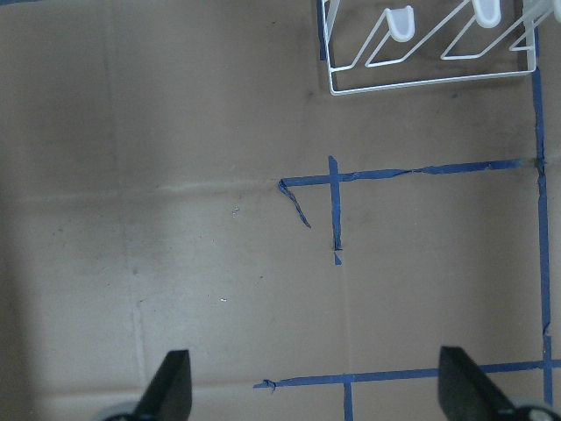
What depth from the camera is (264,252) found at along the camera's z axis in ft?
1.577

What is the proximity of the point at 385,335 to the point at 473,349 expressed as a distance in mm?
106

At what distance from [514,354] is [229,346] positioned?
1.112ft

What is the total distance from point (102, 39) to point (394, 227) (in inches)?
15.84

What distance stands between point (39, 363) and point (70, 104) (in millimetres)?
316

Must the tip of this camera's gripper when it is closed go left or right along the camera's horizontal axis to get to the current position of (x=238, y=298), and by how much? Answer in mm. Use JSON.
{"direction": "left", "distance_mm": 63}

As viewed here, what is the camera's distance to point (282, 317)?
485 millimetres

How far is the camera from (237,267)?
48.3 centimetres

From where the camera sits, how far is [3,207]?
48.5cm

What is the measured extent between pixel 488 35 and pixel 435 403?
43.1 cm

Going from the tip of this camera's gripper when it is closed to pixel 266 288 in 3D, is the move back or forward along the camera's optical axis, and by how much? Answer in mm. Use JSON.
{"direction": "forward", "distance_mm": 323}

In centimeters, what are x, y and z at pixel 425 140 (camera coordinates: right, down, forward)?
(16.4, -8.0, 46.8)

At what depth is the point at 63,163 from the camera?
0.480 meters

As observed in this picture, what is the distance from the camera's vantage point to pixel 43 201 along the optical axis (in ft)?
1.585

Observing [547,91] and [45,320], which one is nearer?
[547,91]

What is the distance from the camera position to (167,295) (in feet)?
1.597

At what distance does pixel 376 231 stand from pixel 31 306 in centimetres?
42.4

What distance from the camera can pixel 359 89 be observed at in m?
0.462

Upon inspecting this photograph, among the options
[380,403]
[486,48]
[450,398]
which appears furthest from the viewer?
[380,403]

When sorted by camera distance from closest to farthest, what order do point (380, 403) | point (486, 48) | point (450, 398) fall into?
point (450, 398) < point (486, 48) < point (380, 403)

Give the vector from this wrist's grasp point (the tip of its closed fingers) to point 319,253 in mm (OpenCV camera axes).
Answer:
(32, -8, 319)

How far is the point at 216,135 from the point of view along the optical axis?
1.553 feet

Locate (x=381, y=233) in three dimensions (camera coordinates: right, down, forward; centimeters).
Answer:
(11.6, 2.7, 47.6)

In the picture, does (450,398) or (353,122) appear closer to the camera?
(450,398)

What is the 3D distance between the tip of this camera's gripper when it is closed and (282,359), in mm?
350

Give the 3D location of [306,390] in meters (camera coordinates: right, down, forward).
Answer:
(0.029, 0.217, 0.490)

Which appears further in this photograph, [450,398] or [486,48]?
[486,48]
